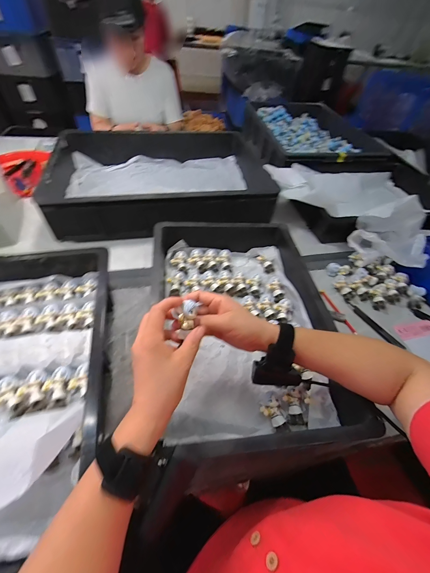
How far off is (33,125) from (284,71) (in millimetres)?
1750

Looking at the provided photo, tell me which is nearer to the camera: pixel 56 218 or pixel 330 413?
pixel 330 413

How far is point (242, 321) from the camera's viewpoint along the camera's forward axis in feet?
1.051

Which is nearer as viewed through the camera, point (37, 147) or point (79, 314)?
point (79, 314)

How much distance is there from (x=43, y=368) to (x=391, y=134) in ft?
3.679

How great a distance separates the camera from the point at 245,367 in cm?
43.6

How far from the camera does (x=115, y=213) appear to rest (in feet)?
1.925

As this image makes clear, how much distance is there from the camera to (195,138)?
0.828 m

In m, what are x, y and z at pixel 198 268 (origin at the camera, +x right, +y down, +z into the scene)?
(-0.039, -0.044, 0.581)

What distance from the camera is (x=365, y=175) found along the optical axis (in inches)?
29.29

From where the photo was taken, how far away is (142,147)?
823mm

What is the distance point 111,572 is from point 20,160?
40.63 inches

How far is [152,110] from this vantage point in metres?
1.069

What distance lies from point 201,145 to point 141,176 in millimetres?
239

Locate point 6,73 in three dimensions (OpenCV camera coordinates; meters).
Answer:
(-1.330, -1.366, 1.553)

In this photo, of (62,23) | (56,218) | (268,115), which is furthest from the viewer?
(62,23)

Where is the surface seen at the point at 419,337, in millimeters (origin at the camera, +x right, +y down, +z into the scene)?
(394, 99, 469)

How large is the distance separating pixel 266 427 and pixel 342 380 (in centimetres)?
13.8

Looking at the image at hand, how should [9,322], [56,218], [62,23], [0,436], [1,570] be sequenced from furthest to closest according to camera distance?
[62,23] → [56,218] → [9,322] → [0,436] → [1,570]

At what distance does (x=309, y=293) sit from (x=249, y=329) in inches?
8.46

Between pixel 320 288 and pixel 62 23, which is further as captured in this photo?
pixel 62 23

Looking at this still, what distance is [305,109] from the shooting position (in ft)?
3.321

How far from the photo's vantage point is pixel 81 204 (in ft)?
1.805
